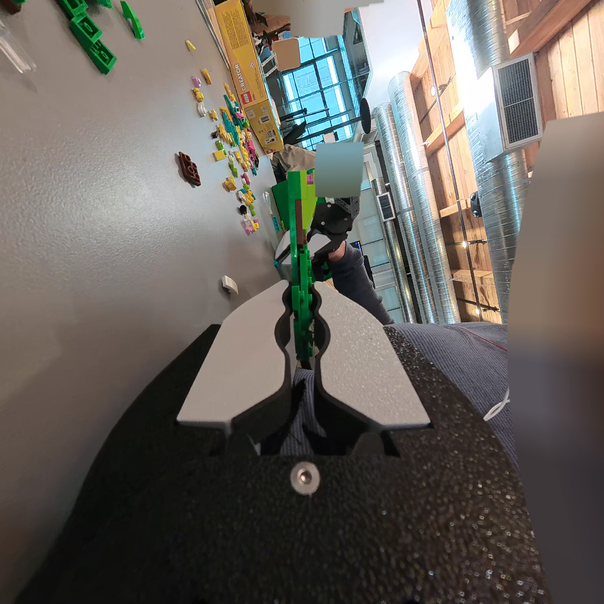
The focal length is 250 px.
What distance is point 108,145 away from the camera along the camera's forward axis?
104mm

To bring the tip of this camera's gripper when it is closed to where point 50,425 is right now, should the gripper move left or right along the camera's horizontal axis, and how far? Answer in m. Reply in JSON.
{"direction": "left", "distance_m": 0.059}

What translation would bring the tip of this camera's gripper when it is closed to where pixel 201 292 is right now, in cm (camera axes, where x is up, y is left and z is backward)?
(-0.4, 5.9, -0.3)

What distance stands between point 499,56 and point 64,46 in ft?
11.257

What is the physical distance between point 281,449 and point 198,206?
0.660ft

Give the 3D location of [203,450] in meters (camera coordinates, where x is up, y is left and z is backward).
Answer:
(-0.034, 0.022, -0.058)

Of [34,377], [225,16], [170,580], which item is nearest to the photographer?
[170,580]

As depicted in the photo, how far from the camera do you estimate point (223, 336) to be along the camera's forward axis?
9.0 centimetres

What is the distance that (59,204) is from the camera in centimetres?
7.6

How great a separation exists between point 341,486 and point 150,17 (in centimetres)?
30.4

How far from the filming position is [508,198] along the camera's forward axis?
2424 millimetres

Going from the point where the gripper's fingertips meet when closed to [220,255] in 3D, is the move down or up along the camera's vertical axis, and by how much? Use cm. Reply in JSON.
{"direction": "up", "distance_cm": 2.6}

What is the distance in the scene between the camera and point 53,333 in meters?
0.065

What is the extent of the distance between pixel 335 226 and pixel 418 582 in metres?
0.432

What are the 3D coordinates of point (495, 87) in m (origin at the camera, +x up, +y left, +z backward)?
(1.800, -1.623, -2.124)

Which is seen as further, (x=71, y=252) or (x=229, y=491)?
(x=71, y=252)

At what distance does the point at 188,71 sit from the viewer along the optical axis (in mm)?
243

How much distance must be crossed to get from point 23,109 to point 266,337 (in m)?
0.098

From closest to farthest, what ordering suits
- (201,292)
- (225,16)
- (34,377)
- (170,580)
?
(170,580) → (34,377) → (201,292) → (225,16)

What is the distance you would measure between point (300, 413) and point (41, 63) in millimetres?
267

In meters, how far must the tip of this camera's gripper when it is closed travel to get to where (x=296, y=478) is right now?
0.103

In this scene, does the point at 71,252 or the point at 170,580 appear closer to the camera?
the point at 170,580

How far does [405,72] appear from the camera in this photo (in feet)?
14.013

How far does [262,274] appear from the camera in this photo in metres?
0.307

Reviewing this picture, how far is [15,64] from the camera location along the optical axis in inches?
2.91

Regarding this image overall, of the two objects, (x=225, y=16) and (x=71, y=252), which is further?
(x=225, y=16)

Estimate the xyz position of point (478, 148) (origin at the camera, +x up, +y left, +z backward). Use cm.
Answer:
(152.5, -175.0, -252.0)
